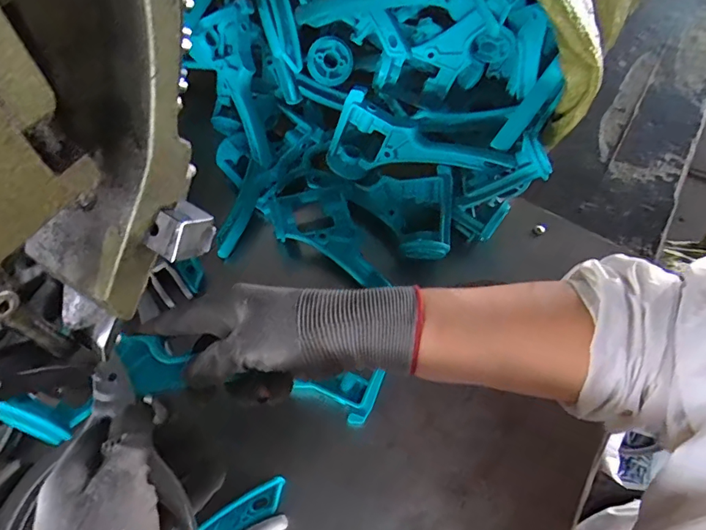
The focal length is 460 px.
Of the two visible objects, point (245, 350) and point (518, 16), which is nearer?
point (245, 350)

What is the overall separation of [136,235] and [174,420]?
0.646ft

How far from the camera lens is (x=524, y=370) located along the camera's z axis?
0.971 ft

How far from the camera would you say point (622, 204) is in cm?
49.2

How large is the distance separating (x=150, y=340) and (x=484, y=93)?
39.6 centimetres

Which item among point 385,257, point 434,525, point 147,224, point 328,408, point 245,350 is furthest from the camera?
point 385,257

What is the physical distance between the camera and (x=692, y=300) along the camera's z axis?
270 mm

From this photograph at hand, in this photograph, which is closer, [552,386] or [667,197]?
[552,386]

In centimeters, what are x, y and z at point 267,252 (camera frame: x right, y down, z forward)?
(-8.7, -1.3, 46.8)

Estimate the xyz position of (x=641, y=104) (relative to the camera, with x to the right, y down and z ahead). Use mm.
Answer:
(349, -195, 563)

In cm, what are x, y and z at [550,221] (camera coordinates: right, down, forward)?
(20.1, -4.4, 47.4)

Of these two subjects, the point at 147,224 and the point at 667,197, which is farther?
the point at 667,197

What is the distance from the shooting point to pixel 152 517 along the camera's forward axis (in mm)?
226

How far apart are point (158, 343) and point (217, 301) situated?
0.052 m

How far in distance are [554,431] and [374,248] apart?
9.06 inches

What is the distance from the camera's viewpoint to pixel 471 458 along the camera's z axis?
364 millimetres

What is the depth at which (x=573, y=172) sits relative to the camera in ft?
1.661

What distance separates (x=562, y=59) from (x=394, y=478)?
361 mm

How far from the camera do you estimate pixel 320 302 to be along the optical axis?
0.286 meters

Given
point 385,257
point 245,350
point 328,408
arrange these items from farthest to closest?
1. point 385,257
2. point 328,408
3. point 245,350

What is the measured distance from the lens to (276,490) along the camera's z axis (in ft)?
1.117

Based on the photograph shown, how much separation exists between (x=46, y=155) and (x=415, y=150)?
1.071 feet

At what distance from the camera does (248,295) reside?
0.294 meters
